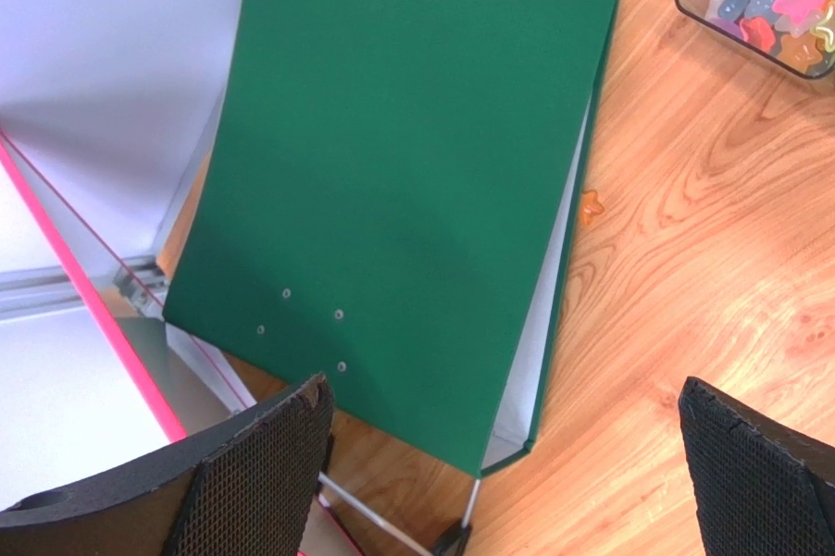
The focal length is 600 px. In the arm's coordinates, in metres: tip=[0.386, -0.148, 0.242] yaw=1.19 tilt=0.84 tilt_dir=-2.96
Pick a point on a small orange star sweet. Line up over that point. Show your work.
Small orange star sweet: pixel (591, 208)
Where the gripper would land: (710, 277)
Gap right in the image ~ -0.073 m
Gap up in the image ~ 0.037 m
Image right, in the arm's axes = (cos(yaw), sin(yaw)) = (cos(1.19), sin(1.19)) = (0.372, 0.928)
Image up, in the arm's axes = (-sin(yaw), cos(yaw)) = (-0.928, 0.372)
Move = gap right * image right + gap up * image up = -0.073 * (0.372, 0.928) + 0.037 * (-0.928, 0.372) = (-0.061, -0.054) m
Goal = tip + move = (0.386, -0.148) + (-0.061, -0.054) = (0.325, -0.202) m
Length of the move = sqrt((-0.061)**2 + (-0.054)**2) = 0.081 m
Lined up already (within 0.02 m)? 0.081 >= 0.02, so no
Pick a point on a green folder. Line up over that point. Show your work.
Green folder: pixel (373, 266)
Where the gripper would land: (710, 277)
Gap right in the image ~ -0.199 m
Gap up in the image ~ -0.002 m
Image right, in the arm's axes = (cos(yaw), sin(yaw)) = (cos(1.19), sin(1.19)) = (0.372, 0.928)
Image up, in the arm's axes = (-sin(yaw), cos(yaw)) = (-0.928, 0.372)
Move = gap right * image right + gap up * image up = -0.199 * (0.372, 0.928) + (-0.002) * (-0.928, 0.372) = (-0.072, -0.185) m
Goal = tip + move = (0.386, -0.148) + (-0.072, -0.185) = (0.314, -0.333) m
Length of the move = sqrt((-0.072)**2 + (-0.185)**2) = 0.199 m
Lined up already (within 0.02 m)? 0.199 >= 0.02, so no
